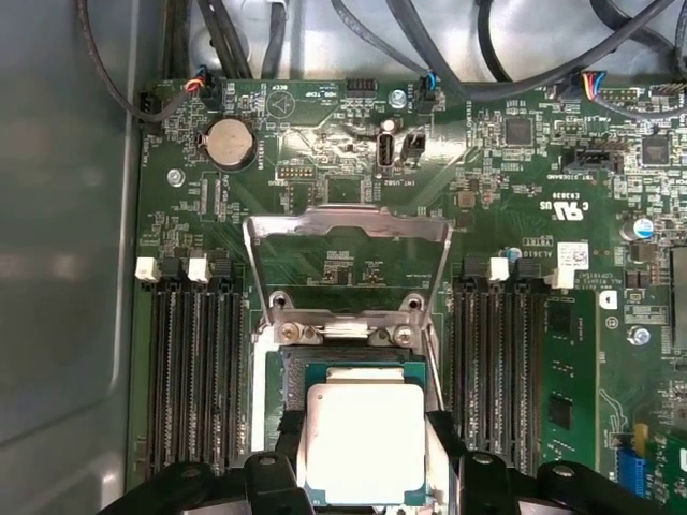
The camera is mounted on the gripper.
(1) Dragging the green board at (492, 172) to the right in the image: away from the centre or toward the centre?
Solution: Away from the centre.
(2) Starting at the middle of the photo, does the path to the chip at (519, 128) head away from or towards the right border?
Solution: Towards.
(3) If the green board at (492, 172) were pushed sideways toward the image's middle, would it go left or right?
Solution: Left.
